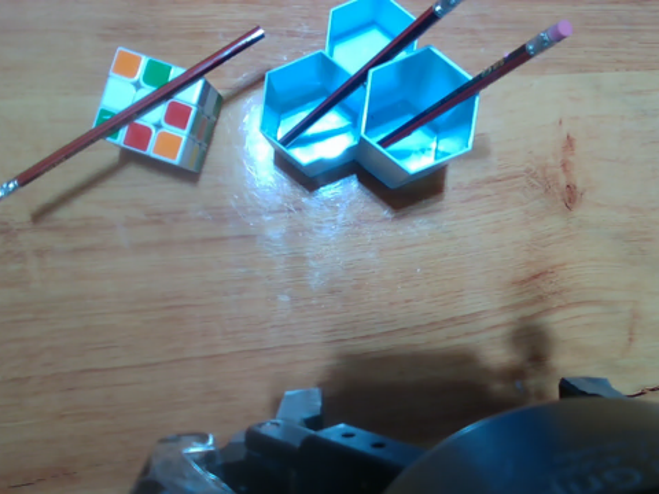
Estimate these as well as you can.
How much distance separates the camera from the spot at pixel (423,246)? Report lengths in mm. Around 425 mm.
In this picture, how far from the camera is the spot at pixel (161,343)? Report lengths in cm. Close to 42.7 cm.
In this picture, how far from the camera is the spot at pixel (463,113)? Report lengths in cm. Looks like 32.8 cm.
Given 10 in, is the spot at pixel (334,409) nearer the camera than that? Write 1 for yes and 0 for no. 0
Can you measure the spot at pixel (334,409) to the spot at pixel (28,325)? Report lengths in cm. My estimate is 21.8 cm.
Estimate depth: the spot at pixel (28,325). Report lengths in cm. Its depth is about 42.7 cm.
